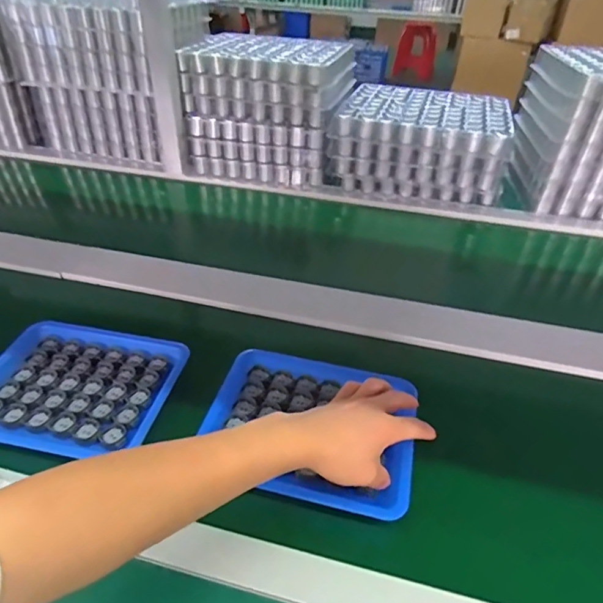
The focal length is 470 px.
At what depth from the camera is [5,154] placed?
1080mm

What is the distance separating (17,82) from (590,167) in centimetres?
113.4

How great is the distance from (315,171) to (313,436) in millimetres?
679

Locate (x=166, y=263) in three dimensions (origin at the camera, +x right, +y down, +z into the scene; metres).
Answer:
(-0.218, -0.061, 0.755)

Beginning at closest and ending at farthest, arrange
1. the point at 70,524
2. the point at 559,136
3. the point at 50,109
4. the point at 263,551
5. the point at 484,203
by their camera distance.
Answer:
the point at 70,524, the point at 263,551, the point at 559,136, the point at 484,203, the point at 50,109

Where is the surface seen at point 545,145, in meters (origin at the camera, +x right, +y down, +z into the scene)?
(0.457, -0.292, 0.877)

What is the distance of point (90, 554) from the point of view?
11.26 inches

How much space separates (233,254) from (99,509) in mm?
879

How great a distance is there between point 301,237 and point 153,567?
76.6cm

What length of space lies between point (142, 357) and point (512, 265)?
757 mm

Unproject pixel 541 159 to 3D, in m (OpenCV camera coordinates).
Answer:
(0.450, -0.267, 0.877)

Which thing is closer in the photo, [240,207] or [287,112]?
[287,112]

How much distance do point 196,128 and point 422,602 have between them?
0.863m

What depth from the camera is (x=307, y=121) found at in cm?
89.9

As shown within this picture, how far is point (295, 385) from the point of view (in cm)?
55.5

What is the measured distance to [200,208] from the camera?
1.036m

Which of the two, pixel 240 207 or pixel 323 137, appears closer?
pixel 323 137

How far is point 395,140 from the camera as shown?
2.830 feet

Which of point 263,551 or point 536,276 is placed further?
point 536,276

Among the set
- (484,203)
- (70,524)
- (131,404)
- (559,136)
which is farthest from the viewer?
(484,203)

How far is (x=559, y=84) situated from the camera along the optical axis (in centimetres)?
82.5

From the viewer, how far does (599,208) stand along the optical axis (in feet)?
2.859

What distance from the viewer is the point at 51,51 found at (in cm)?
90.3
